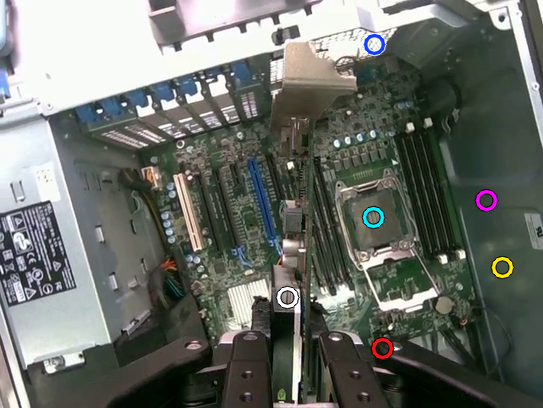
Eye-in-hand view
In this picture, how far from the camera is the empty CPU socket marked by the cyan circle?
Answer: Approximately 37.2cm.
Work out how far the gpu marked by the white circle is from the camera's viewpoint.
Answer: About 13.9cm.
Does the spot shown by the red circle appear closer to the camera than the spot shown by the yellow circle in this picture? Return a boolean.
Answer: True
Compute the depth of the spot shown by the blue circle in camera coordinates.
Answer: Close to 30.2cm.
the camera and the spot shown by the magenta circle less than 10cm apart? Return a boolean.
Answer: False
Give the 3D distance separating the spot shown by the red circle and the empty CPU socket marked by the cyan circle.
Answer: It's about 28.7cm.
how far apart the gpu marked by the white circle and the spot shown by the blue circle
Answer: approx 26.2cm
